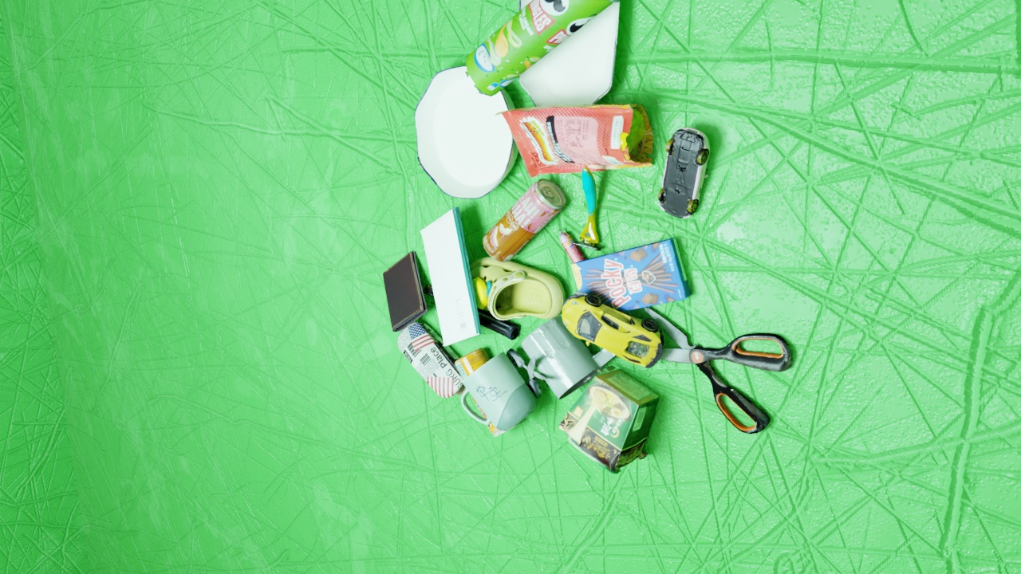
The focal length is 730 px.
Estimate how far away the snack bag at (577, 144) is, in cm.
101.9
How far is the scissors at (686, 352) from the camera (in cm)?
100.2
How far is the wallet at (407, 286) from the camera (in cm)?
132.5
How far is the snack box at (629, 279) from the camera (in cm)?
103.7
